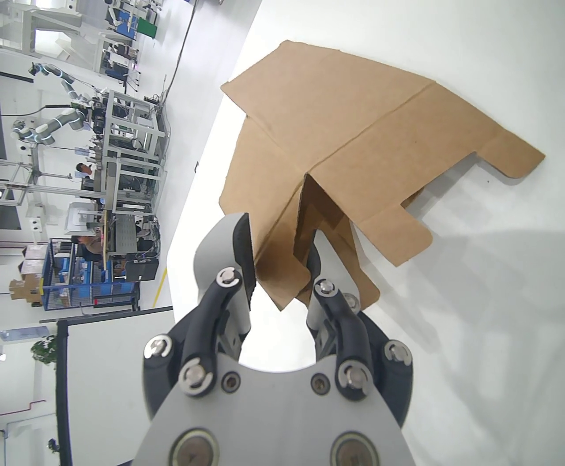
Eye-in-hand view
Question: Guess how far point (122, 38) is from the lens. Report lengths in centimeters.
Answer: 523.6 centimeters or so.

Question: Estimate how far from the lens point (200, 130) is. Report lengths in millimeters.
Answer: I'd estimate 2213 millimeters.

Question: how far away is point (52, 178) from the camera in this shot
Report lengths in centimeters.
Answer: It's about 356.1 centimeters away.

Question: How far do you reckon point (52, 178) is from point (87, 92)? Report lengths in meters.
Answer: Around 1.689 meters, point to point.

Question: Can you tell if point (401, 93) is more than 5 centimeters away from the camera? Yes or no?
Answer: yes

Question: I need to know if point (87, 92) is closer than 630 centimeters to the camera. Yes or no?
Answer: yes

